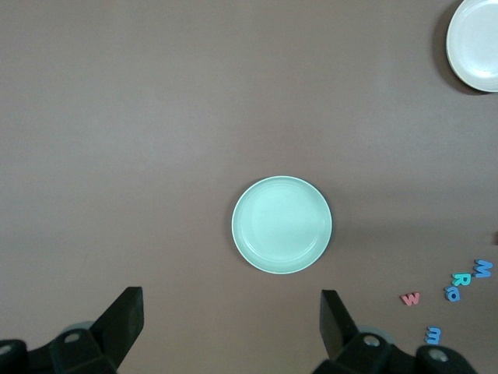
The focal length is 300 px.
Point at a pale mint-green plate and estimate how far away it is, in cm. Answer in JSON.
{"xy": [282, 217], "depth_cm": 62.2}
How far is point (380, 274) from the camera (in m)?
0.642
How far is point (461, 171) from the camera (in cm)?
61.9
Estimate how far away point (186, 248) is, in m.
0.632
